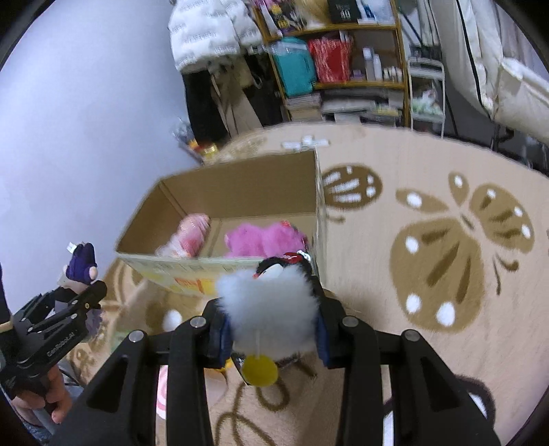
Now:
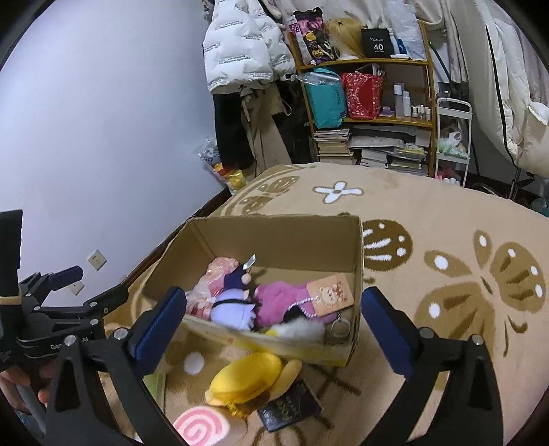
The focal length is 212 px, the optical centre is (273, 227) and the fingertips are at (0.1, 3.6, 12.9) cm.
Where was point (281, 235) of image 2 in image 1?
[242, 180]
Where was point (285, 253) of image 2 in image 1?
[250, 199]
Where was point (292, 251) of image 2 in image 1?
[255, 196]
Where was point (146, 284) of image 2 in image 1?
[120, 243]
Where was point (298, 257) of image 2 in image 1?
[262, 201]
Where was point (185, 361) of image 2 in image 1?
[163, 321]
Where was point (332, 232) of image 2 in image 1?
[290, 168]
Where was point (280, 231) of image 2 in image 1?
[240, 176]
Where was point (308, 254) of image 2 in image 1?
[271, 197]
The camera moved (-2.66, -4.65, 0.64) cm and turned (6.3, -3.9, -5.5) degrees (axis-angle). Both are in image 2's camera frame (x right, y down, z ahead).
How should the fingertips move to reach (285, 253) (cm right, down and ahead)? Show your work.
Same point in image 1: (250, 199)
Lens distortion: small
Corrected for the turn = (250, 199) rotated by (-6.3, 3.9, 5.5) degrees = (266, 221)
Disparity in y = 221 - 253 = -32 px
Pixels from centre = 221 - 227 = -6 px
Depth = (focal length · move down - pixels from centre · move ahead) / disparity = (212 · (-4.65) - (-6) · 0.64) / (-32) = (-985.8 - (-3.84)) / (-32) = -981.96 / (-32) = 30.7 cm
Right of the camera = (x - centre x) · depth / focal length = (285 - 273) · 30.7 / 212 = 1.7 cm
Down from the camera = (y - centre y) · depth / focal length = (253 - 227) · 30.7 / 212 = 3.8 cm
From the fingertips = (right, down, depth) - fingertips = (1.7, 3.8, 30.7) - (0.1, 3.6, 12.9) = (1.6, 0.2, 17.8) cm
Would the fingertips close on that exact spot? no
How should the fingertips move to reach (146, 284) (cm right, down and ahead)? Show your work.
Same point in image 1: (120, 243)
Lens distortion: too large to triangulate
Estimated depth ≈ 22.6 cm
Right of the camera ≈ -16.1 cm
Down from the camera ≈ 7.2 cm
From the fingertips = (right, down, depth) - fingertips = (-16.1, 7.2, 22.6) - (0.1, 3.6, 12.9) = (-16.2, 3.6, 9.7) cm
Would the fingertips close on that exact spot? no
